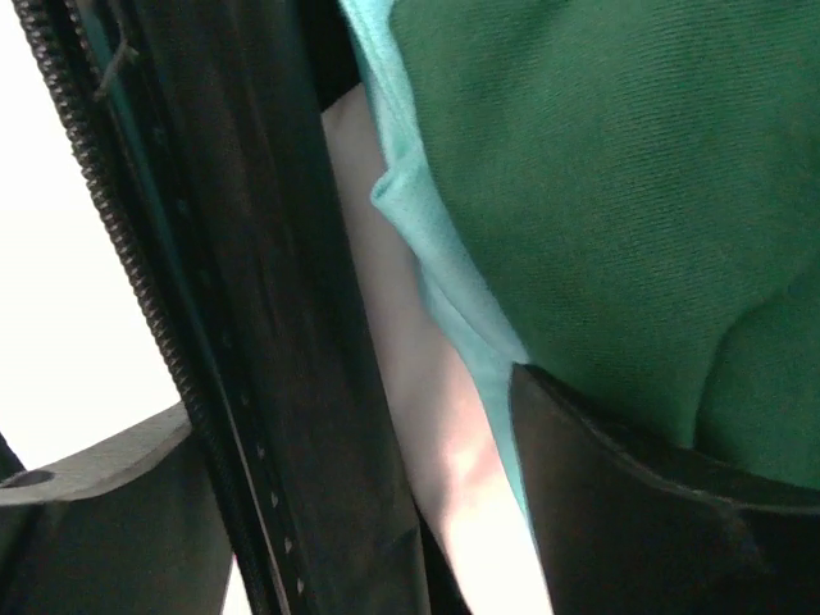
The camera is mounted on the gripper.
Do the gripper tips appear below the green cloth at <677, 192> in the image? yes
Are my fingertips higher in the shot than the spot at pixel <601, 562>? yes
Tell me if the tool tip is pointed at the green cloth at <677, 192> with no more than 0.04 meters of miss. no
